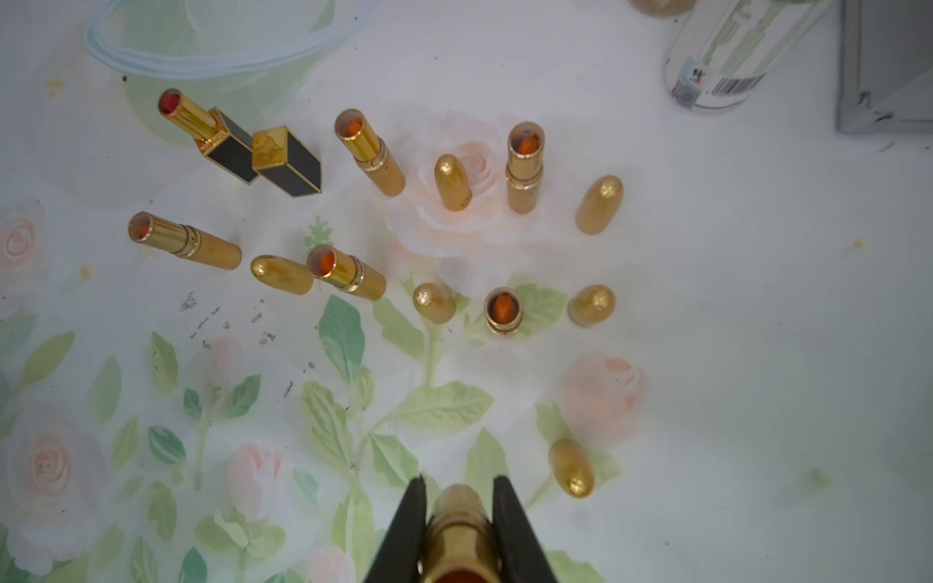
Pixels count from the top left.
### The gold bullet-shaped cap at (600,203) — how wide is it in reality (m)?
0.018 metres

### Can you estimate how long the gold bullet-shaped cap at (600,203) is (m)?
0.036 metres

